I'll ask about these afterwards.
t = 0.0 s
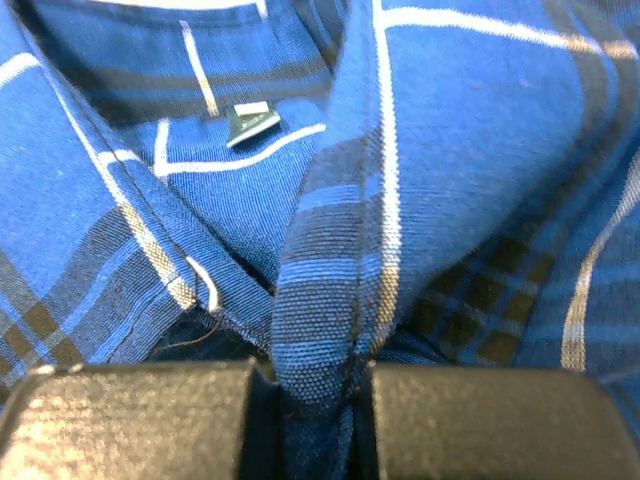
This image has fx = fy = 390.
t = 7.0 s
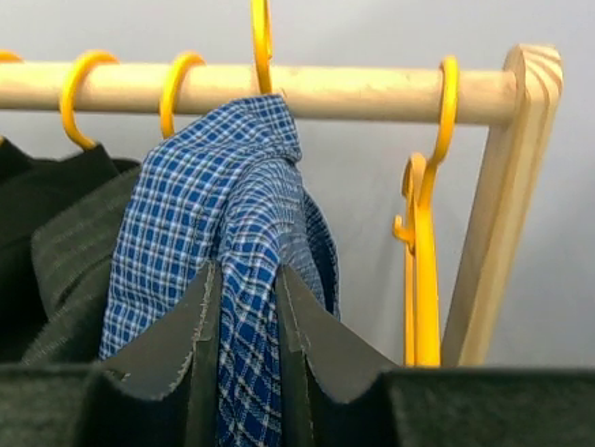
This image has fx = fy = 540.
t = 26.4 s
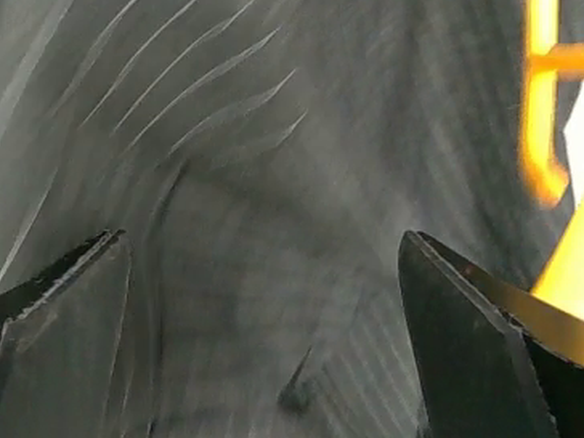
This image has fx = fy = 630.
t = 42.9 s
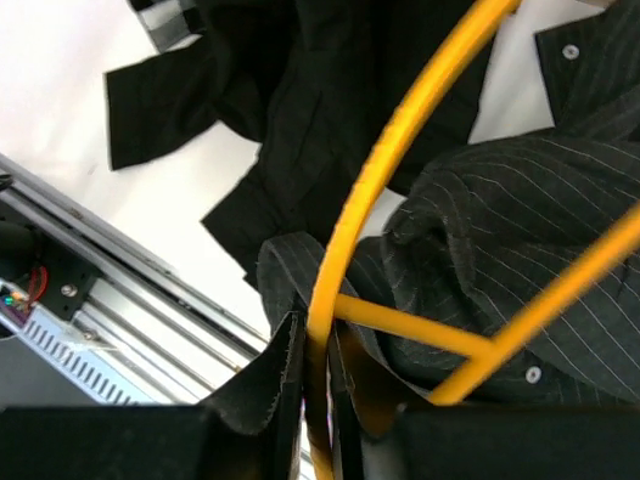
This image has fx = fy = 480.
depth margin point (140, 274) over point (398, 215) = 300 mm
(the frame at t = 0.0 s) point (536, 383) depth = 33 mm
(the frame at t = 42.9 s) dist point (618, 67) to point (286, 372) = 355 mm
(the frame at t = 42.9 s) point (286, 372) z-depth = 96 mm
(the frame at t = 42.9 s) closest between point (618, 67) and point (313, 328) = Point (313, 328)
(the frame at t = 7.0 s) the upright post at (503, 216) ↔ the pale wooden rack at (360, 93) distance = 100 mm
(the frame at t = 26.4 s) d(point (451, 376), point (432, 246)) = 30 mm
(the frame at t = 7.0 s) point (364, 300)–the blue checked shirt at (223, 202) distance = 491 mm
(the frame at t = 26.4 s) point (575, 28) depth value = 298 mm
